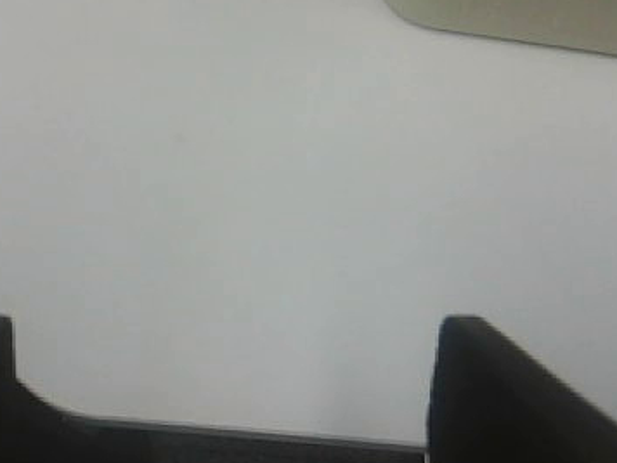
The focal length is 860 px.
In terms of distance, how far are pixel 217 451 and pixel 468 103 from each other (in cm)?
17.2

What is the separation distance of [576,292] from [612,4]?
0.354 ft

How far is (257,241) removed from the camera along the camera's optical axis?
0.339 metres

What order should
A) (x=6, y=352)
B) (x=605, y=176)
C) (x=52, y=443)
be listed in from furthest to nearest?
1. (x=605, y=176)
2. (x=52, y=443)
3. (x=6, y=352)

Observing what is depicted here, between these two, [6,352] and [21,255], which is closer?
[6,352]

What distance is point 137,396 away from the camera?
1.034 ft

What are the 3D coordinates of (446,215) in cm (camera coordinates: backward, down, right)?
(-34.7, -0.6, 5.3)

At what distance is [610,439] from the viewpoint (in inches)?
3.65

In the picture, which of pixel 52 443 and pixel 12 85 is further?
pixel 12 85

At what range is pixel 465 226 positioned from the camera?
346mm

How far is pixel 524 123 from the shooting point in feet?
1.189

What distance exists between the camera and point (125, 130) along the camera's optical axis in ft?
1.154

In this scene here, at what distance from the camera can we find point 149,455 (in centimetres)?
30.9

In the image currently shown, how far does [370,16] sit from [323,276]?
0.121 m

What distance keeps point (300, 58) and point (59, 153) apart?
0.360 feet

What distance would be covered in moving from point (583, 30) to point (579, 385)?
137 mm

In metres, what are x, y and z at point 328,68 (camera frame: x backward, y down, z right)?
(-0.368, -0.069, 0.009)

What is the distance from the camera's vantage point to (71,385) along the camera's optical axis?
0.315m

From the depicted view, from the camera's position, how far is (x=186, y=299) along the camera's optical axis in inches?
12.94

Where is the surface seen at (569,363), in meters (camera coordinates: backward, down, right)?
(-0.329, 0.046, 0.092)

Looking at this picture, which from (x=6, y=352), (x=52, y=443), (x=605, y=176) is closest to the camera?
(x=6, y=352)

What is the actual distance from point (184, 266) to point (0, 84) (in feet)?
0.377
